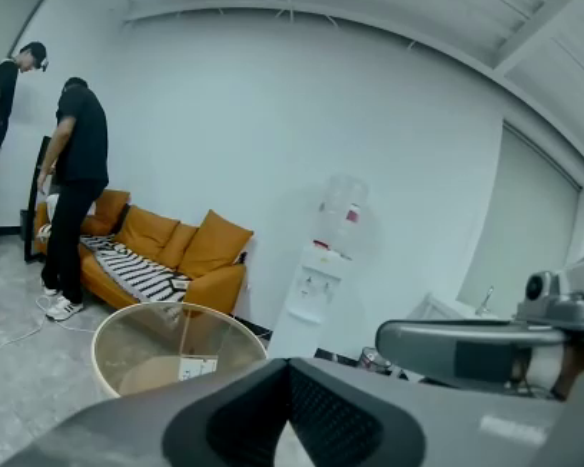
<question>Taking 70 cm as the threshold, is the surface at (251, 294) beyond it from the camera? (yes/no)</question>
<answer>Yes.</answer>
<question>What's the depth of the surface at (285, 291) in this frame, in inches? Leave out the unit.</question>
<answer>58.7</answer>
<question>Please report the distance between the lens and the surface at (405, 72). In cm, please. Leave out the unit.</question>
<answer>133.5</answer>
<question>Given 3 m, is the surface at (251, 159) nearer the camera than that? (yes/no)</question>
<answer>Yes.</answer>
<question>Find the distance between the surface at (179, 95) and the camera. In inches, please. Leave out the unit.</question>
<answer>60.8</answer>
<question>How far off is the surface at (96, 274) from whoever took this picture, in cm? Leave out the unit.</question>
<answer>96.5</answer>
